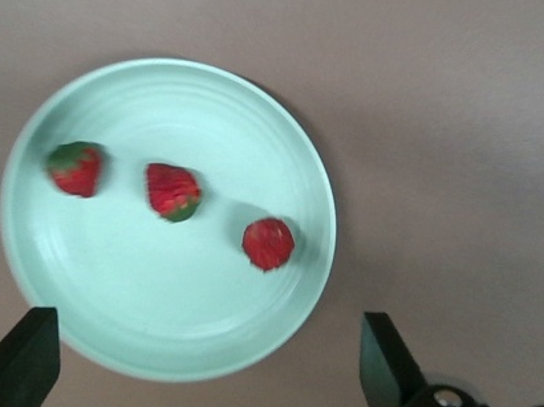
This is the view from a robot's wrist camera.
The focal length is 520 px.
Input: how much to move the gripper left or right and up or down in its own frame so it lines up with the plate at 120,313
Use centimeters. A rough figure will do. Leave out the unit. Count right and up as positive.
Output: [-7, -6]
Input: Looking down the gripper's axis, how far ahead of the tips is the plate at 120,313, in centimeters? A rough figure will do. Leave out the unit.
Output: 17
